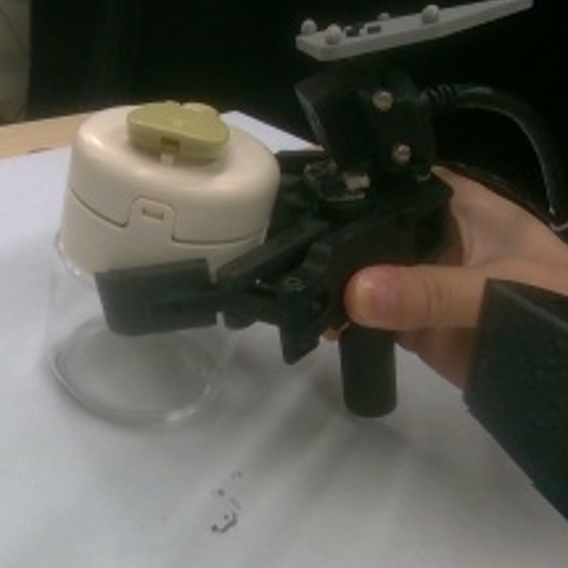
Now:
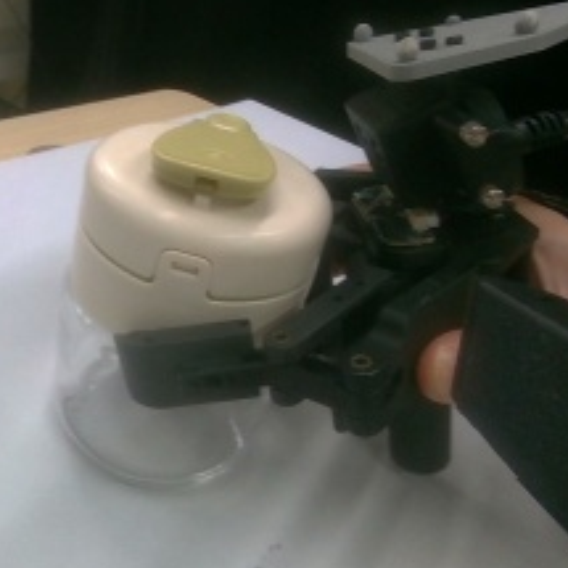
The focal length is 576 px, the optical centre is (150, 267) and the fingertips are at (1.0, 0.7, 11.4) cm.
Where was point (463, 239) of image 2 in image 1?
[387, 195]
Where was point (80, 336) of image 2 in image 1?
[69, 304]
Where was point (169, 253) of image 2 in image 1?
[140, 200]
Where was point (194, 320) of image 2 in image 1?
[160, 260]
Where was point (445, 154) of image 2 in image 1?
[366, 121]
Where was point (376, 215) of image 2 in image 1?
[320, 180]
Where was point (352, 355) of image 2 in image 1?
[286, 278]
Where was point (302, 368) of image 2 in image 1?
[248, 294]
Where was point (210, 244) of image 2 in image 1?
[173, 194]
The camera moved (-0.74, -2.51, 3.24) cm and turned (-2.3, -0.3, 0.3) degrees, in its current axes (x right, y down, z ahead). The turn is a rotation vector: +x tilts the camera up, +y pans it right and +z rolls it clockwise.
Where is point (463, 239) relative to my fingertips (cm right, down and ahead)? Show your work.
Match in image 1: (387, 195)
Lens distortion: small
With the camera's turn undone = (387, 195) rotated by (2.3, 0.3, -0.3) degrees = (392, 170)
Shift in x = 392 - 463 = -71 px
Pixels from centre = 392 - 150 = 242 px
Depth = (focal length * move right - pixels from centre * move ahead) / shift = (576 * (-0.74) - 242 * 3.24) / (-71) = (-426.24 - 784.08) / (-71) = -1210.32 / (-71) = 17.0 cm
Right of the camera = (x - centre x) * depth / focal length = (463 - 150) * 17.0 / 576 = 9.2 cm
Down from the camera = (y - centre y) * depth / focal length = (239 - 267) * 17.0 / 576 = -0.8 cm
Offset = (right, down, depth) - fingertips = (9.2, -0.8, 17.0) - (1.0, 0.7, 11.4) = (8.2, -1.5, 5.6) cm
Between the fingers? no
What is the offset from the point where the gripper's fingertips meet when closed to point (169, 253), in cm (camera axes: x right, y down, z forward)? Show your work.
Match in image 1: (140, 200)
Lens distortion: small
With the camera's turn undone = (140, 200) rotated by (2.3, 0.3, -0.3) degrees = (143, 176)
Shift in y = 176 - 253 = -77 px
Pixels from centre = 176 - 267 = -91 px
Depth = (focal length * move down - pixels from centre * move ahead) / shift = (576 * (-2.51) - (-91) * 3.24) / (-77) = (-1445.76 - (-294.84)) / (-77) = -1150.92 / (-77) = 14.9 cm
Right of the camera = (x - centre x) * depth / focal length = (169 - 150) * 14.9 / 576 = 0.5 cm
Down from the camera = (y - centre y) * depth / focal length = (253 - 267) * 14.9 / 576 = -0.4 cm
Offset = (right, down, depth) - fingertips = (0.5, -0.4, 14.9) - (1.0, 0.7, 11.4) = (-0.5, -1.1, 3.5) cm
Between the fingers? no
